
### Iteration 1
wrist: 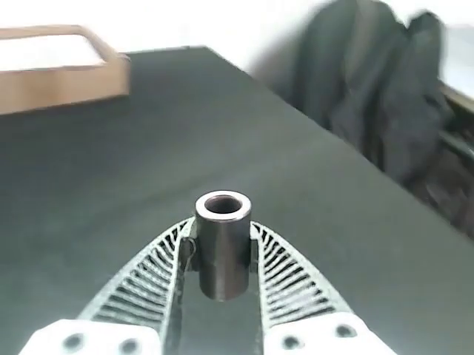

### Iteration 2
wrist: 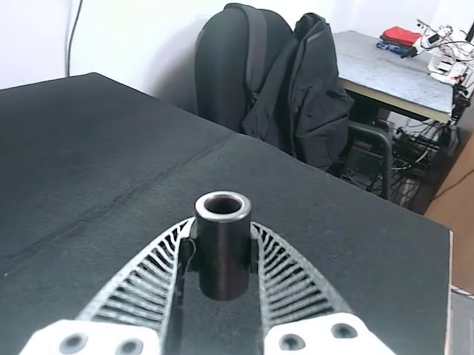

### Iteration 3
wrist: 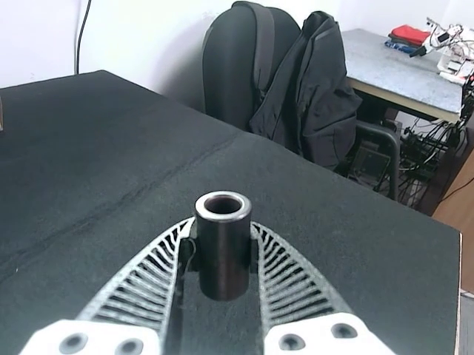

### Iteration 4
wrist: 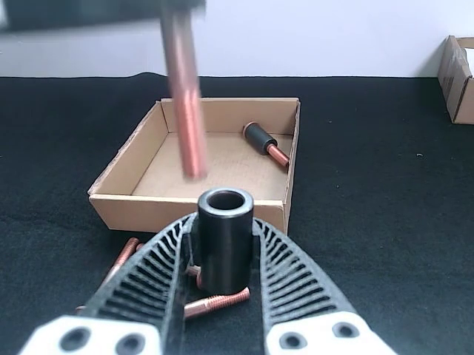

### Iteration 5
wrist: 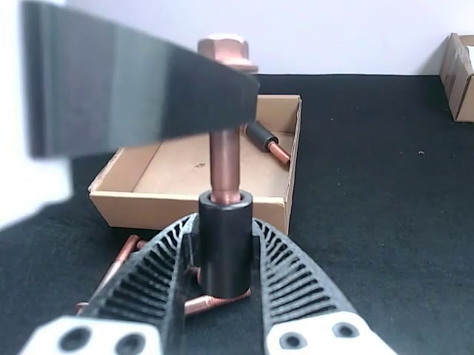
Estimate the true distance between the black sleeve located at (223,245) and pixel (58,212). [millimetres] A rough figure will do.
262 millimeters
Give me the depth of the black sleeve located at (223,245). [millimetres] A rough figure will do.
115 millimeters
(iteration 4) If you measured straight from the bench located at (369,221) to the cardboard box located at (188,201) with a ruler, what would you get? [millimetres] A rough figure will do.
146 millimeters
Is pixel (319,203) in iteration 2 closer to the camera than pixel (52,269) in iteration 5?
no
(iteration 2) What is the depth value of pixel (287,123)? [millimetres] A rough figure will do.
845 millimeters
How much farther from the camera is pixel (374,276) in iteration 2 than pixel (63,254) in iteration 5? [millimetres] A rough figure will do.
49 millimeters
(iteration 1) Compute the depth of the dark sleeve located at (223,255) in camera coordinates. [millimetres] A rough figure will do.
117 millimeters
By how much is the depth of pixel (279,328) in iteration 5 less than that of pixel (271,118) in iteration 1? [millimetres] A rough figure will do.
484 millimeters
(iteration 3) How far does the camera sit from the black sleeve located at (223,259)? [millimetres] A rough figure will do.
118 millimeters
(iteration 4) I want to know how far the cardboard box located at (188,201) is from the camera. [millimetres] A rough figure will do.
248 millimeters
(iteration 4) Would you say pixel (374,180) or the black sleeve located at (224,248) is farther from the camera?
pixel (374,180)
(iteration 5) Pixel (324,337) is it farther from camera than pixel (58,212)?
no
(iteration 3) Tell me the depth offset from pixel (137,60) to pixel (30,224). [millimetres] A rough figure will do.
-390 millimeters
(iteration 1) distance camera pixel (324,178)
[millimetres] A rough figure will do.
468 millimeters
